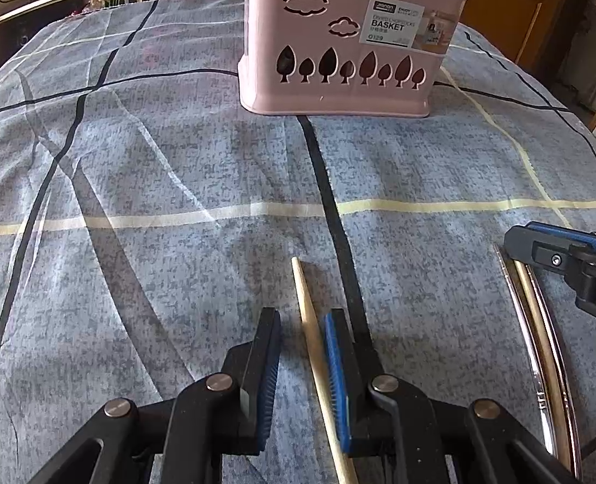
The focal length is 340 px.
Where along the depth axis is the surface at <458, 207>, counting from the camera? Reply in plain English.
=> Close to 17.8 cm.
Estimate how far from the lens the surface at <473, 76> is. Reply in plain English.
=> About 30.4 cm.
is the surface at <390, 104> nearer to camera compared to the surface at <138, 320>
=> No
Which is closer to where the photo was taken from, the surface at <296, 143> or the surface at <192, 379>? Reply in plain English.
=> Pretty sure it's the surface at <192, 379>.
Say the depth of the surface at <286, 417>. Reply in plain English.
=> Close to 10.6 cm.
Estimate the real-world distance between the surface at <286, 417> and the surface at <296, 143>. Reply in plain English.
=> About 14.7 cm.
